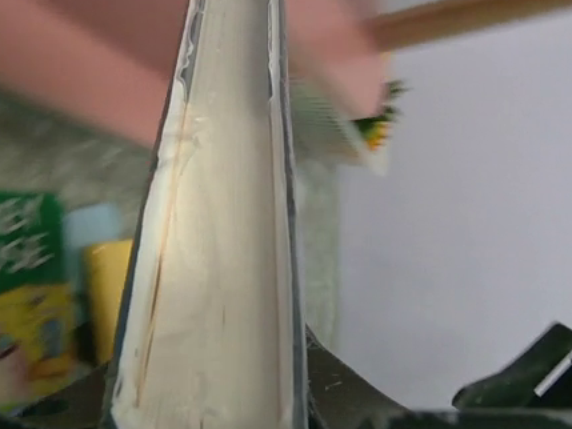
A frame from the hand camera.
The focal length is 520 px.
closer to camera: the spot at (415,171) or the spot at (148,241)? Answer in a sentence.
=> From the camera's viewpoint, the closer of the spot at (415,171) and the spot at (148,241) is the spot at (148,241).
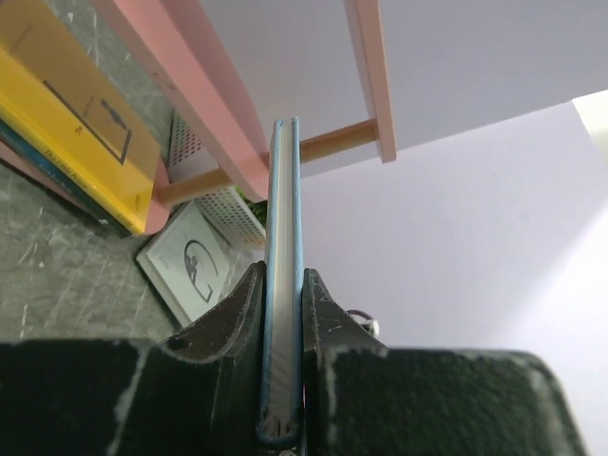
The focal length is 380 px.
closer to camera: the spot at (410,300) or the spot at (311,192)? Answer in a sentence.
=> From the camera's viewpoint, the closer of the spot at (410,300) and the spot at (311,192) is the spot at (410,300).
